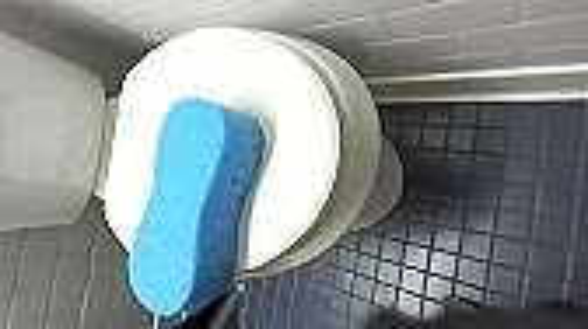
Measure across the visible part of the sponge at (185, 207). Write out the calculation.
Real span: about 9.9 cm
Endpoints: (151, 199), (236, 220)
Span in pixels = sqrt((236 - 151)^2 + (220 - 199)^2) = 88 px
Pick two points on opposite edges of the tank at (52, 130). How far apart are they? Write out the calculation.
Real span: about 33.0 cm
Endpoints: (52, 57), (52, 225)
Span in pixels = 225 - 57 = 168 px
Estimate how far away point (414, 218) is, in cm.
66.1
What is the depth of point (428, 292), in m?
0.624
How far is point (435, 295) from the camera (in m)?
0.617
